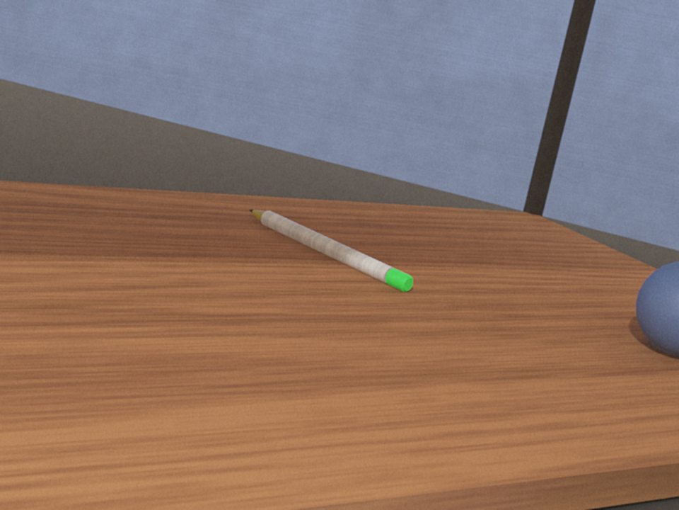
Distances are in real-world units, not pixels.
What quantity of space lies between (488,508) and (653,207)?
8.483 feet

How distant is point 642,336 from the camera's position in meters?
0.430

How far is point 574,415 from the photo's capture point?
33.0cm

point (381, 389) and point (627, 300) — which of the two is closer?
point (381, 389)

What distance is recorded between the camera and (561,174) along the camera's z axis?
2713mm

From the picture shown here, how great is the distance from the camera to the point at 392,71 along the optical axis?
105.35 inches

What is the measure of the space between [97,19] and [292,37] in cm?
53.7

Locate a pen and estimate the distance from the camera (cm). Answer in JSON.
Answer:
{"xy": [336, 250], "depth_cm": 45.2}

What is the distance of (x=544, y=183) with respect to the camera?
0.641 metres

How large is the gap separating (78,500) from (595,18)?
2.576 meters

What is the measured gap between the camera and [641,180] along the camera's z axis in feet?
8.862

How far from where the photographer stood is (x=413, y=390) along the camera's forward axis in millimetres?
325

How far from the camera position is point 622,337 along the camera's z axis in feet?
1.391

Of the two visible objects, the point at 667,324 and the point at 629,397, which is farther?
the point at 667,324

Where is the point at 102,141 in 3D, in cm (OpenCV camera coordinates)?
(-16.4, -7.9, 68.5)

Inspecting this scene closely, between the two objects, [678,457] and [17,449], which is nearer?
[17,449]

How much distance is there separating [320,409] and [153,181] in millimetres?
333

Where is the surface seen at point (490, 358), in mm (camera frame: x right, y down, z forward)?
(56, 38, 368)
